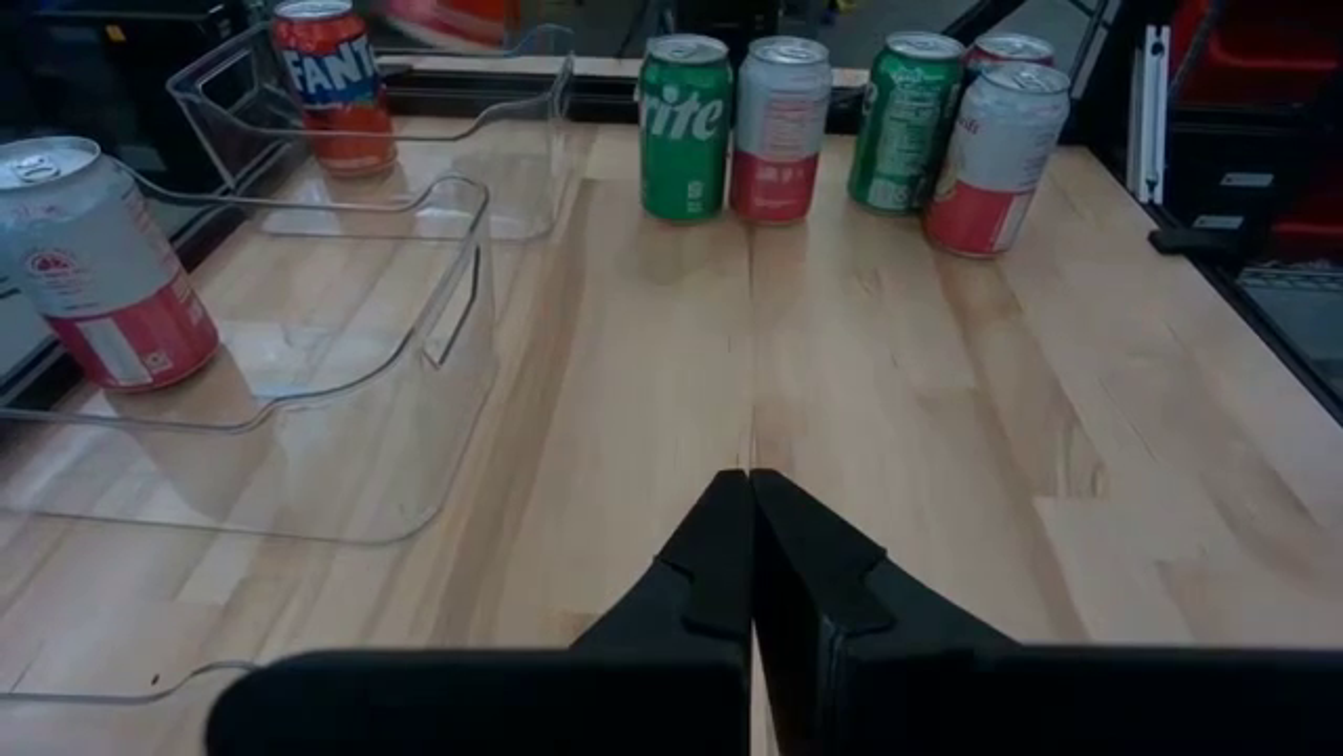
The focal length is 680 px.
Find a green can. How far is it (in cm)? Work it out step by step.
Position in the image: (687, 72)
Edge pixels: (641, 128), (729, 128)
Apparent span = 729 - 641 = 88 px
Actual span ≈ 6.3 cm
Depth = focal length · actual span / apparent span = 680 · 6.3 / 88 = 48.7 cm
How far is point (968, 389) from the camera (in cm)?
40.1
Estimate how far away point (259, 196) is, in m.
0.533
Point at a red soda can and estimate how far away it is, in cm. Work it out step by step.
Position in the image: (1014, 106)
Edge pixels: (952, 141), (1042, 175)
Apparent span = √((1042 - 952)² + (175 - 141)²) = 96 px
Actual span ≈ 6.4 cm
Depth = focal length · actual span / apparent span = 680 · 6.4 / 96 = 45.3 cm
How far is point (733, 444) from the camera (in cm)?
36.5
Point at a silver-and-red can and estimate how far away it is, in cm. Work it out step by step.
Position in the image: (785, 70)
Edge pixels: (737, 126), (823, 133)
Apparent span = √((823 - 737)² + (133 - 126)²) = 86 px
Actual span ≈ 6.1 cm
Depth = focal length · actual span / apparent span = 680 · 6.1 / 86 = 48.2 cm
